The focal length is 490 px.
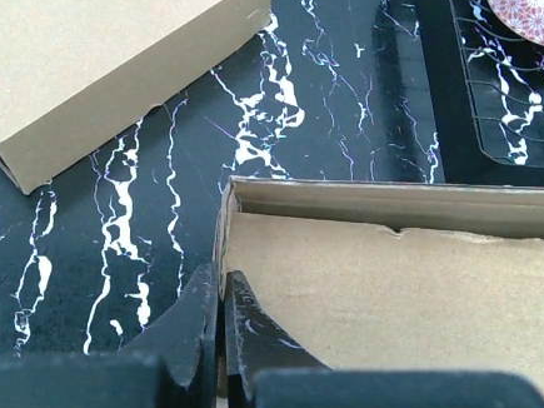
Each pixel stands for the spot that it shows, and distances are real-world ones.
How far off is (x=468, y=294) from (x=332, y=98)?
0.922ft

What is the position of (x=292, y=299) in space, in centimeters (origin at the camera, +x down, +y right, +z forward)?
(3.2, 0.6, 16.4)

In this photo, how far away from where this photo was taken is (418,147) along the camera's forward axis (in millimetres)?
409

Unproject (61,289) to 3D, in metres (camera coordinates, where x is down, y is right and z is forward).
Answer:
(0.058, -0.142, 0.317)

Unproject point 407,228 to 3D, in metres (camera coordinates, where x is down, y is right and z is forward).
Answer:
(0.009, 0.048, 0.181)

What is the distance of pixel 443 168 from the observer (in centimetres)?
37.6

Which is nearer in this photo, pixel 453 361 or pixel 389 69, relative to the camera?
pixel 453 361

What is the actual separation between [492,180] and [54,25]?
1.062 ft

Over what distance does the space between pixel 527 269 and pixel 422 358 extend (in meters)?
0.051

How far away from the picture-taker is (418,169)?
1.308 feet

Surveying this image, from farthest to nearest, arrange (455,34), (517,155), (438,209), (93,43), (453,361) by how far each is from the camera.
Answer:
(517,155) > (455,34) > (93,43) > (438,209) > (453,361)

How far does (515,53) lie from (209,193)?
31.9cm

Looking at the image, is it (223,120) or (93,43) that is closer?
(93,43)

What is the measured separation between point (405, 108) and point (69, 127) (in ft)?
0.893

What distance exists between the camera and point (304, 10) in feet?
1.514

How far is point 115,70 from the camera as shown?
1.081 feet

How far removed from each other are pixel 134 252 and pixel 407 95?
265 mm

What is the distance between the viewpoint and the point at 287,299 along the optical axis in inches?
6.44

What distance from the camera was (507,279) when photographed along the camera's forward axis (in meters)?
0.169

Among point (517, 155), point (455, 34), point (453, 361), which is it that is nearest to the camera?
point (453, 361)

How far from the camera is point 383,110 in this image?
421mm

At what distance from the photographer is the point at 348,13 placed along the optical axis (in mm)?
467
